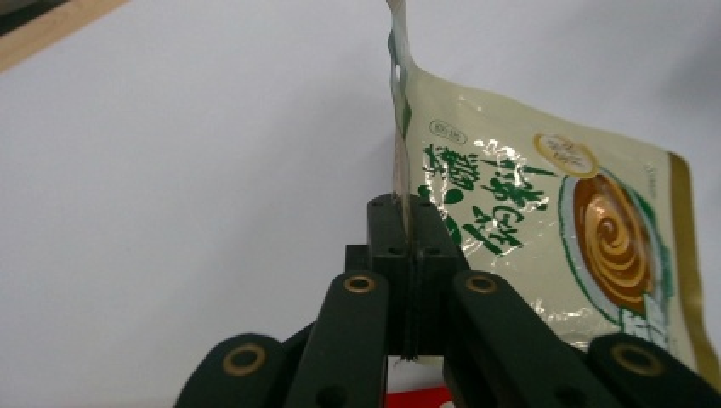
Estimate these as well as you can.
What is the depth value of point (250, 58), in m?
0.234m

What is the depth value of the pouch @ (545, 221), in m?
0.134m

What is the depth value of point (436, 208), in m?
0.113m

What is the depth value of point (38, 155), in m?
0.210m

